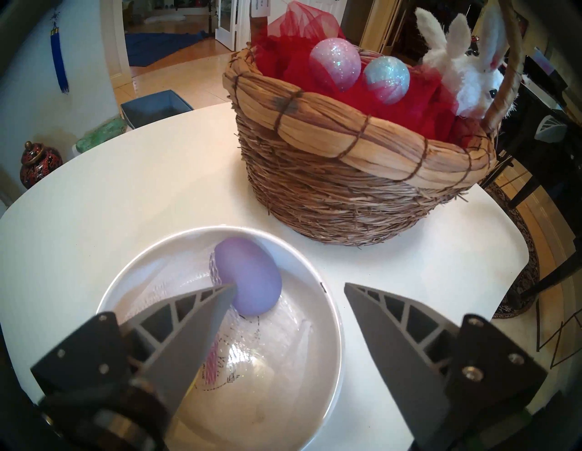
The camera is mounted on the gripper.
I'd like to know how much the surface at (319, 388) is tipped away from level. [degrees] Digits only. 68
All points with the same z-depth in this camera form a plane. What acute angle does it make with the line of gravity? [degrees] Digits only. 54
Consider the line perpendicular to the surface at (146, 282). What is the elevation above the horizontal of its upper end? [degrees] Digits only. 33
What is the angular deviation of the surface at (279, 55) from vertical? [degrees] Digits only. 50
